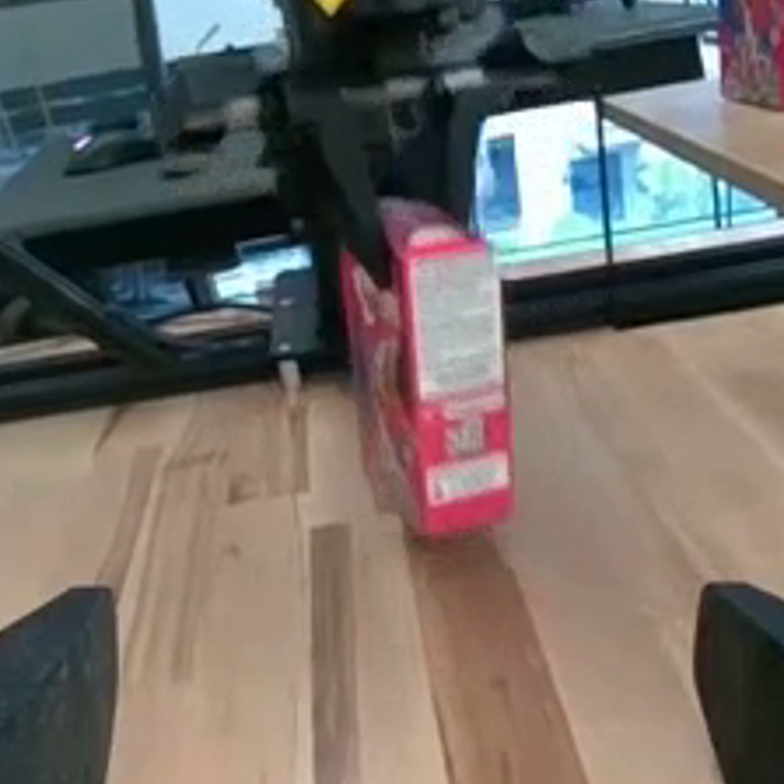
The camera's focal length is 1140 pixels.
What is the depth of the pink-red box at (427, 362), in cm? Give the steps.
Physical span ≈ 13.5 cm
Edge pixels: (412, 205), (445, 533)
Span in the image = √((445 − 412)² + (533 − 205)²) = 330 px
Distance from the camera = focal length × physical span ÷ span in the image = 1140 × 13.5 ÷ 330 = 46.6 cm
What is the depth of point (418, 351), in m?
0.46
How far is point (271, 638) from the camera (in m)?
0.47
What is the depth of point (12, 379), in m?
0.80
